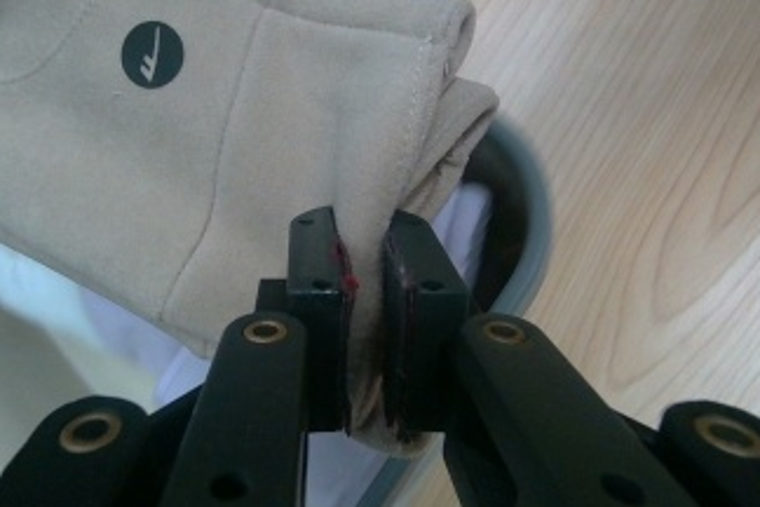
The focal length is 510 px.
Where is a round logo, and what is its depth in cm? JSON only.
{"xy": [153, 43], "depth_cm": 15.1}
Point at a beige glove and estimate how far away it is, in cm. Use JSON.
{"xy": [132, 156], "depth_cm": 15.7}
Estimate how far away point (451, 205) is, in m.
0.151
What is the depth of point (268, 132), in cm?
13.2
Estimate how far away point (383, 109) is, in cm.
10.1
